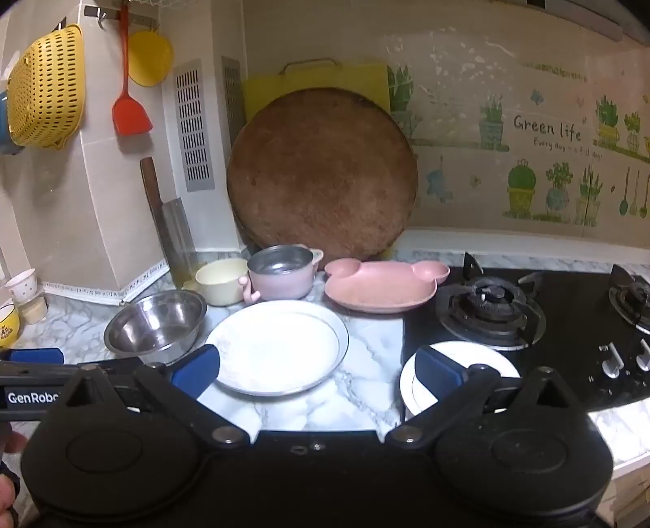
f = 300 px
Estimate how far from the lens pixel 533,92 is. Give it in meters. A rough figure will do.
0.47

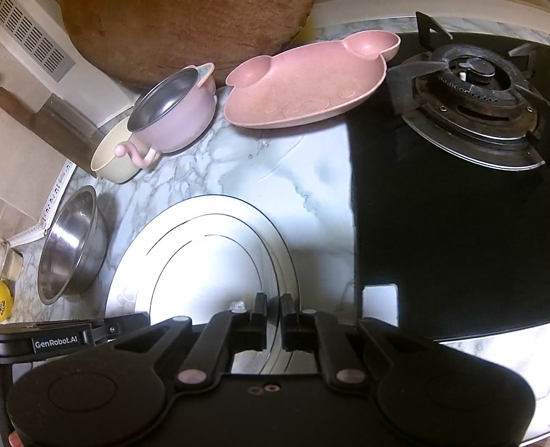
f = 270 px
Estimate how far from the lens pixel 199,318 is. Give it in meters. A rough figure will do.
0.19

